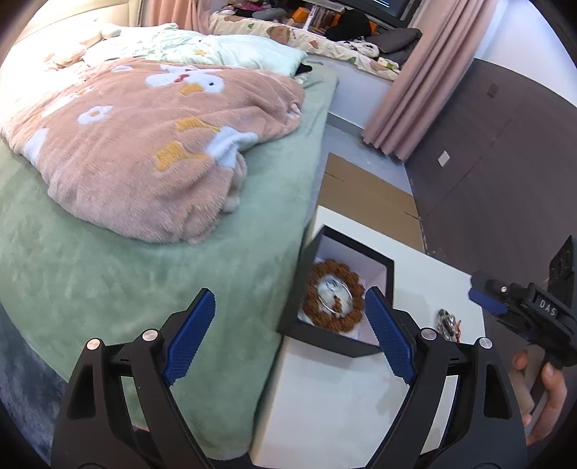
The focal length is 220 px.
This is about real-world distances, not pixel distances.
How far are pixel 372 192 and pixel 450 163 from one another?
1.877 feet

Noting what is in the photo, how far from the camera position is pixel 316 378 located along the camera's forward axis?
0.660 ft

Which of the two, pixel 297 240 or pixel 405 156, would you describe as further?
pixel 405 156

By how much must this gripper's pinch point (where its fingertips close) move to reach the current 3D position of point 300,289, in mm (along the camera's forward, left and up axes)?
(81, -12, -22)

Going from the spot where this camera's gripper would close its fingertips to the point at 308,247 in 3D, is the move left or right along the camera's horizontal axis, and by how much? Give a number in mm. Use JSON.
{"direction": "right", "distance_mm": 24}

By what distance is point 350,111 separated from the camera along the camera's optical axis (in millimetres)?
1528

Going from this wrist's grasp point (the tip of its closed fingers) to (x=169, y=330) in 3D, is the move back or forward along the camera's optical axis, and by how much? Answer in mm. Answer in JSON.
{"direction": "back", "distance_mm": 59}

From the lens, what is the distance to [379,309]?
0.092 meters

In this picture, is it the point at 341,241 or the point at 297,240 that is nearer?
the point at 341,241

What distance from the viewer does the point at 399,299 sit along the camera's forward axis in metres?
0.299

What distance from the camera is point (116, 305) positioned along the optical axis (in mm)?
179

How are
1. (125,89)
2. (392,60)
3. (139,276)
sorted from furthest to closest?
(392,60)
(125,89)
(139,276)

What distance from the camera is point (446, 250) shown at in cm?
92.7

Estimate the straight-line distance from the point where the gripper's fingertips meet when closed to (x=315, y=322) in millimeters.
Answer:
120

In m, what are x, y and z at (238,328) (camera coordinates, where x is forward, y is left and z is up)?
(0.214, 0.053, -0.103)

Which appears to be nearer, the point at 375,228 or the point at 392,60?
the point at 375,228

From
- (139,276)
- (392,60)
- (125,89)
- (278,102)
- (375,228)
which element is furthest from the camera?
(392,60)

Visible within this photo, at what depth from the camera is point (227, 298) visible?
22.8 cm

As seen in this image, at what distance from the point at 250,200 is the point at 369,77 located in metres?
1.581

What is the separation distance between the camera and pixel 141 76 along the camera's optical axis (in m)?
0.311

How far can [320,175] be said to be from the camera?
1182 mm

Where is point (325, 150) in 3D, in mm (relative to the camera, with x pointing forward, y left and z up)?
(1363, -239, 520)

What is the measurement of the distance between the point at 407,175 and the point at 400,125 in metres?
0.428

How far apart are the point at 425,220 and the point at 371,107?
95.4 centimetres

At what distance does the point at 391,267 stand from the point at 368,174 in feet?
4.107

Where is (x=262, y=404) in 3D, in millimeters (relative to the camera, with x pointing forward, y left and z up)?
(182, 28, -184)

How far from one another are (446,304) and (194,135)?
500 mm
